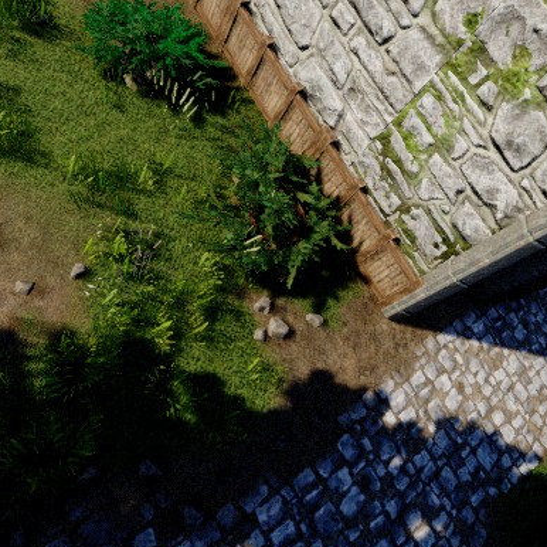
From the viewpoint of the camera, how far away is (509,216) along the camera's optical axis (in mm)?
5808

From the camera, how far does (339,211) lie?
318 inches

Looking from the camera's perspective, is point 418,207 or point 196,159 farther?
point 196,159

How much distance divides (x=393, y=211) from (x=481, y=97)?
88.8 inches

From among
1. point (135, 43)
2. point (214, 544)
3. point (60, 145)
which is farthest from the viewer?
point (135, 43)

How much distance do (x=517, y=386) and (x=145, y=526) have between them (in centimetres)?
725

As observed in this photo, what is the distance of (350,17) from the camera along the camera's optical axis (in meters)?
6.69

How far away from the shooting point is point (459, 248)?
6587mm

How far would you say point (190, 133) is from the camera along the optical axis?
25.9 ft

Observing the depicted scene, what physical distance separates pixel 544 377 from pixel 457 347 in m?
2.48

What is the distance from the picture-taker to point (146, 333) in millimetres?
6058

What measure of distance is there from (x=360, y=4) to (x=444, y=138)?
232 centimetres

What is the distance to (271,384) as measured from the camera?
6.65 m

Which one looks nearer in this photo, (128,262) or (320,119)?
(128,262)

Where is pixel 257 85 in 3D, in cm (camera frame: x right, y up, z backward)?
(-26, 354, -859)

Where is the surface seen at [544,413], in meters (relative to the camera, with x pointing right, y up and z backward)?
(5.55, -2.84, -8.73)

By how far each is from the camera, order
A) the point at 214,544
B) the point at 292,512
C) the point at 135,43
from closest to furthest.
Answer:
1. the point at 214,544
2. the point at 292,512
3. the point at 135,43

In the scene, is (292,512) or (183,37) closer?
(292,512)

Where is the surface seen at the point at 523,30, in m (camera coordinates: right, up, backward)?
(2.88, 2.78, -4.92)

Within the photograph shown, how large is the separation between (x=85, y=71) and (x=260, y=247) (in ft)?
13.5

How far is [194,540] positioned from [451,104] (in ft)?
20.9

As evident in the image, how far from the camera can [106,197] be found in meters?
6.80

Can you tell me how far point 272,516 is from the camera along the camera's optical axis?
5.93 meters
